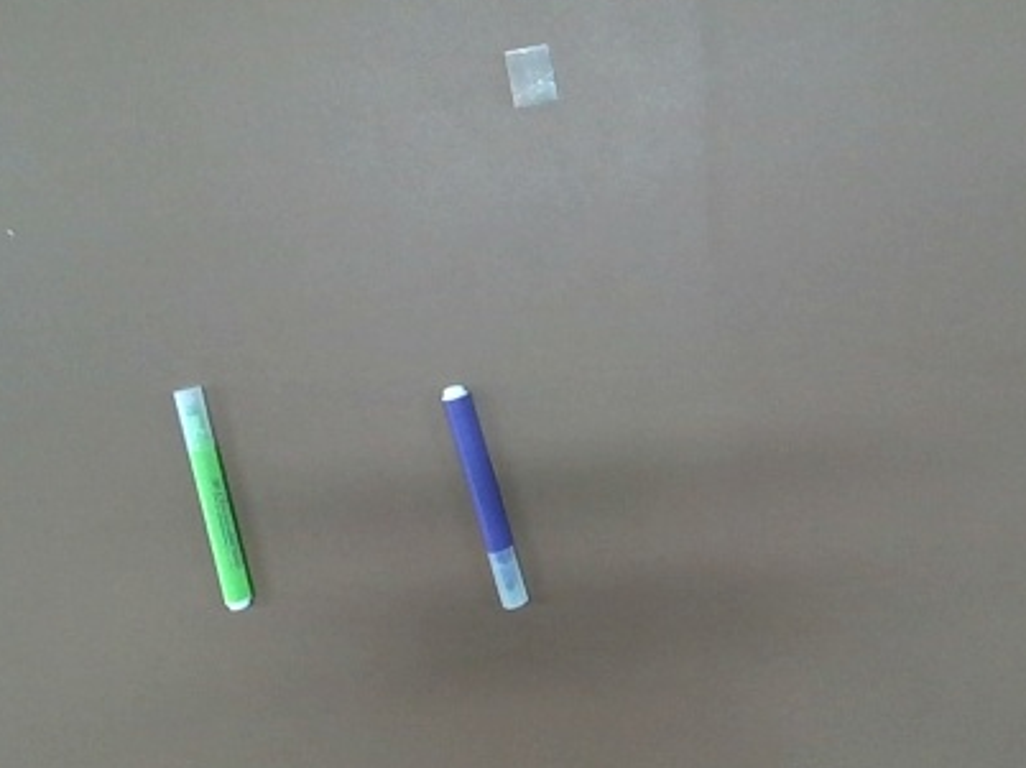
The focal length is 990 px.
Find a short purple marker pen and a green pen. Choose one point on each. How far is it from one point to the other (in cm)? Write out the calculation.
Short purple marker pen: at (460, 404), depth ≈ 55.4 cm
Green pen: at (192, 409), depth ≈ 55.7 cm
Offset in the image plane ≈ 15.2 cm
Depth offset = 55.7 − 55.4 = 0.3 cm
Total distance = √(offset in the image plane² + depth offset²) = √(15.2² + 0.3²) = 15.2 cm
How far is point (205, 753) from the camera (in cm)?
59.8
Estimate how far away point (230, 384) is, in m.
0.559
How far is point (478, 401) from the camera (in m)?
0.557
